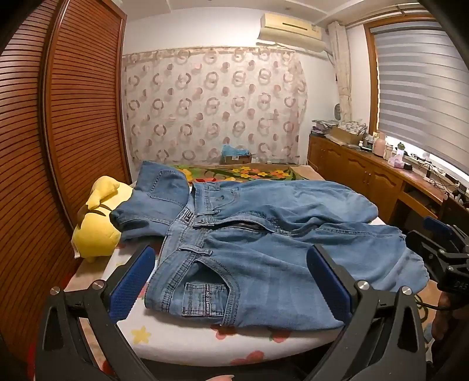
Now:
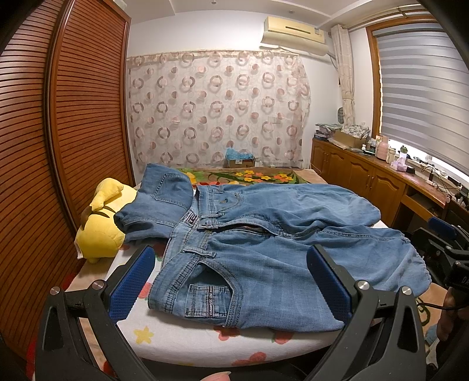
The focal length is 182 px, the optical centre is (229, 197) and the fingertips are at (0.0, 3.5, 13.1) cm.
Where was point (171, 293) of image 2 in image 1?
[168, 292]
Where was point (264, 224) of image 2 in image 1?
[260, 221]
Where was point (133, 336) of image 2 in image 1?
[130, 335]
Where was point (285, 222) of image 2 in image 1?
[281, 219]
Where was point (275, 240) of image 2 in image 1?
[271, 237]
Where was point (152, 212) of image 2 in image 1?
[148, 210]
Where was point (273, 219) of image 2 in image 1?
[269, 216]
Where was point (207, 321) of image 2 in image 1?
[204, 320]
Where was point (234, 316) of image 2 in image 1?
[232, 315]
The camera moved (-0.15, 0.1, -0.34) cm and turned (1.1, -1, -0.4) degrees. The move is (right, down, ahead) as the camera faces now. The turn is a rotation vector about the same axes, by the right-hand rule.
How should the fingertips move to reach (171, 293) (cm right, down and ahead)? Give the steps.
Match in image 1: (168, 292)
Lens distortion: too large to triangulate
Depth by eye: about 20.6 cm
Right of the camera: about -7.7 cm
Down from the camera: about 12.8 cm
Offset = (right, down, depth) - fingertips = (-7.7, 12.8, 20.6) - (0.0, 3.5, 13.1) = (-7.7, 9.3, 7.5) cm
Would the fingertips close on that exact spot? no
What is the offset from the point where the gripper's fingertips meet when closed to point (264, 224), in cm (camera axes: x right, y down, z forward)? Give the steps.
Match in image 1: (260, 221)
Lens distortion: small
Without the rotation = (260, 221) rotated by (-1.1, 1, 0.4) degrees = (263, 225)
Disparity in x = 263 - 264 = -1 px, too small to triangulate
Depth by eye: about 33.2 cm
Right of the camera: about 6.4 cm
Down from the camera: about 5.2 cm
Offset = (right, down, depth) - fingertips = (6.4, 5.2, 33.2) - (0.0, 3.5, 13.1) = (6.4, 1.7, 20.1) cm
Would the fingertips close on that exact spot? no
